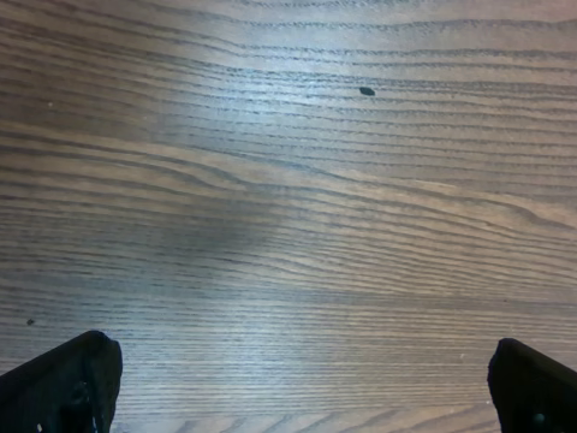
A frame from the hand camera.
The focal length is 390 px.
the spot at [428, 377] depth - 0.276 m
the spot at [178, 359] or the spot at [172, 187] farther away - the spot at [178, 359]
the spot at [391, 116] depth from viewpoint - 0.210 m
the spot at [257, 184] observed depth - 0.204 m
